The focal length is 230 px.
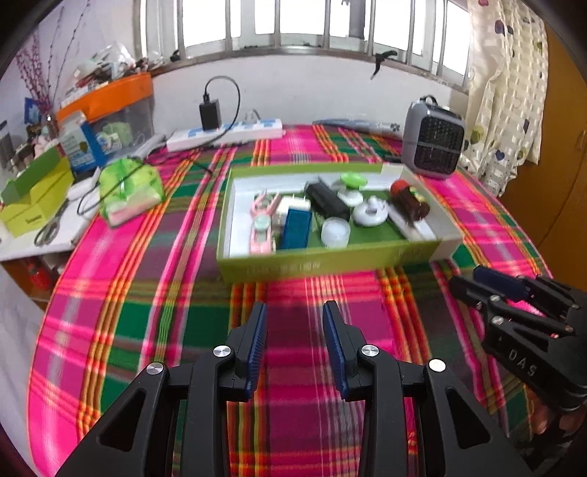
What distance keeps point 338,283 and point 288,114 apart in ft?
1.953

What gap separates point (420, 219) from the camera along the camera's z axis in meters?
0.242

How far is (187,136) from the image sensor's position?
40.3 cm

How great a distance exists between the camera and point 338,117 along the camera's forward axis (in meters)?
0.606

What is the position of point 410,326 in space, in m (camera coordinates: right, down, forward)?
(0.098, 0.064, 0.160)

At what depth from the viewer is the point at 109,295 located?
17.2cm

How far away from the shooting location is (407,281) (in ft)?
0.625

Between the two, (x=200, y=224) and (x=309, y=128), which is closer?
(x=200, y=224)

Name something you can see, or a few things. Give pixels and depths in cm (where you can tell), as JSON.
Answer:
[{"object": "green see-through bag", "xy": [128, 187]}, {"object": "black block", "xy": [327, 202], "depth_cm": 22.8}, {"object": "bright checked cloth", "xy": [147, 312], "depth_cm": 16.5}, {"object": "black charger", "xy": [210, 114], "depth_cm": 38.7}, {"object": "white power strip", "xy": [228, 134], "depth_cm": 40.6}, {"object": "blue block", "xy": [295, 229], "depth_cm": 19.1}]

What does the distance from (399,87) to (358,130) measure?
29.8 centimetres

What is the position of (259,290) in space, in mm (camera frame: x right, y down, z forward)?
(-27, 34, 184)

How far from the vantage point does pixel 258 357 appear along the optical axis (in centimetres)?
8.5

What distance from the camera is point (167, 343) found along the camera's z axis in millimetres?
148

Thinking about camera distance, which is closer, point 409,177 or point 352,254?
point 352,254

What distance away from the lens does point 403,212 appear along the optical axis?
9.92 inches

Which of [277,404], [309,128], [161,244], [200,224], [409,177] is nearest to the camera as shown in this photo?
[277,404]

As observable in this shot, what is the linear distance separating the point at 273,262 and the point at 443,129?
0.339 m

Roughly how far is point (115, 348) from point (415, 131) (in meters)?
0.465
